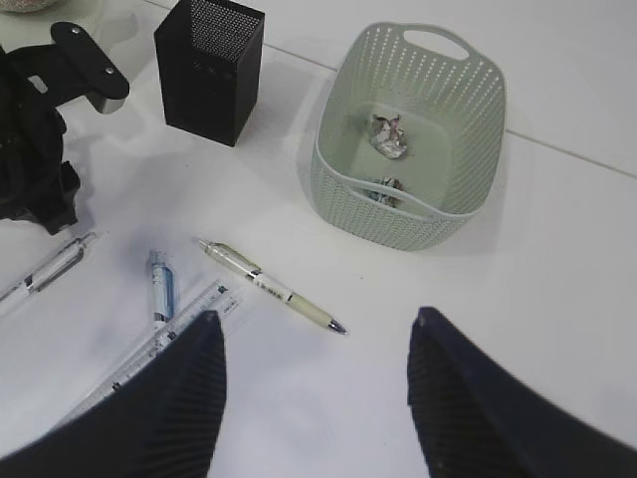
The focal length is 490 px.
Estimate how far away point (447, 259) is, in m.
0.460
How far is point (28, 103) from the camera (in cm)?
27.6
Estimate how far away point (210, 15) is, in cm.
45.1
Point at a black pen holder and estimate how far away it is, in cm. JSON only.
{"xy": [209, 40], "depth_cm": 47.0}
